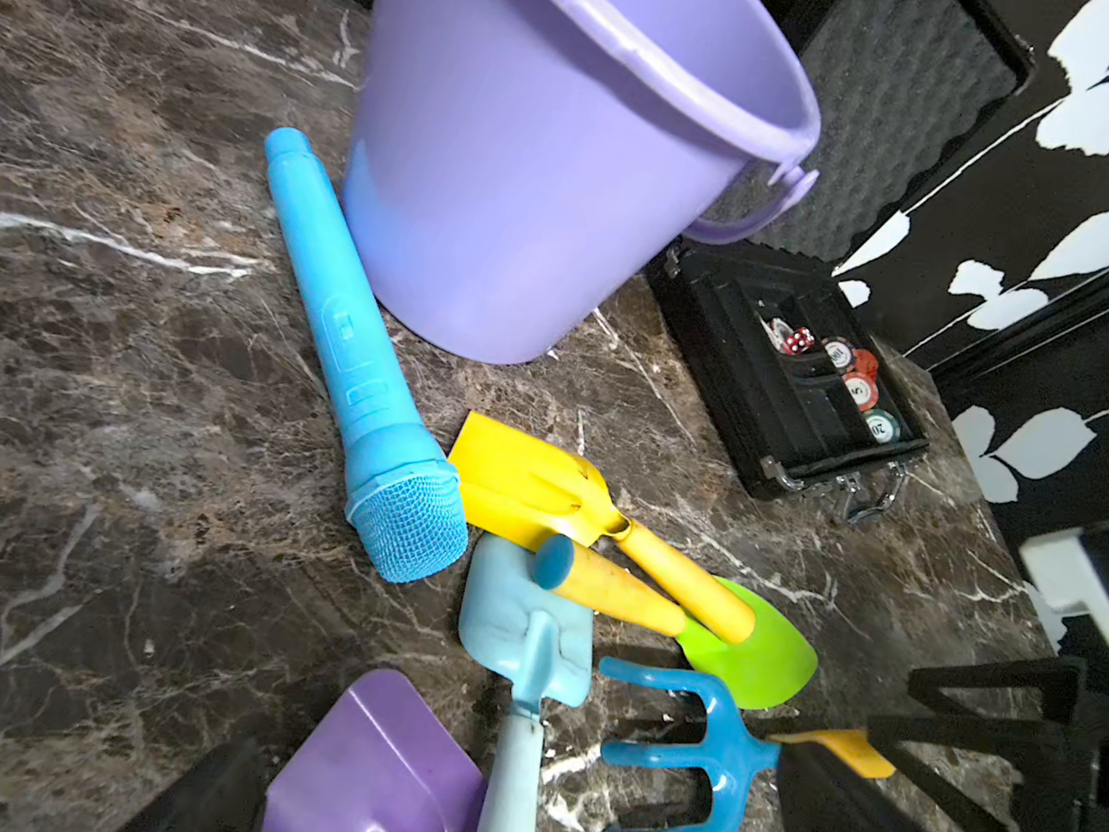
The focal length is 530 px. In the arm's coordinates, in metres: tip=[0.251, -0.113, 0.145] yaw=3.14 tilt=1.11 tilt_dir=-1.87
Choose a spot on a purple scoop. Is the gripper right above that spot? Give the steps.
Purple scoop: at (374, 799)
Spot straight below the gripper: (341, 791)
Gap right in the image ≈ 0.013 m
Gap up in the image ≈ -0.002 m
Image right, in the arm's axes = (cos(yaw), sin(yaw)) = (cos(3.14), sin(3.14)) = (-1.000, 0.002)
Image up, in the arm's axes = (-sin(yaw), cos(yaw)) = (-0.002, -1.000)
Move = gap right * image right + gap up * image up = 0.013 * (-1.000, 0.002) + (-0.002) * (-0.002, -1.000) = (-0.013, 0.002) m
Goal = tip + move = (0.251, -0.113) + (-0.013, 0.002) = (0.238, -0.111) m
Length of the move = sqrt((-0.013)^2 + 0.002^2) = 0.013 m
Lined up (within 0.02 m)? 0.013 < 0.02, so yes
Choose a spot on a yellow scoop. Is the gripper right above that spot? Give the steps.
Yellow scoop: at (533, 491)
Spot straight below the gripper: (341, 791)
Gap right in the image ≈ 0.073 m
Gap up in the image ≈ 0.124 m
Image right, in the arm's axes = (cos(yaw), sin(yaw)) = (cos(3.14), sin(3.14)) = (-1.000, 0.002)
Image up, in the arm's axes = (-sin(yaw), cos(yaw)) = (-0.002, -1.000)
Move = gap right * image right + gap up * image up = 0.073 * (-1.000, 0.002) + 0.124 * (-0.002, -1.000) = (-0.073, -0.124) m
Goal = tip + move = (0.251, -0.113) + (-0.073, -0.124) = (0.178, -0.237) m
Length of the move = sqrt((-0.073)^2 + (-0.124)^2) = 0.144 m
Lined up (within 0.02 m)? 0.144 >= 0.02, so no
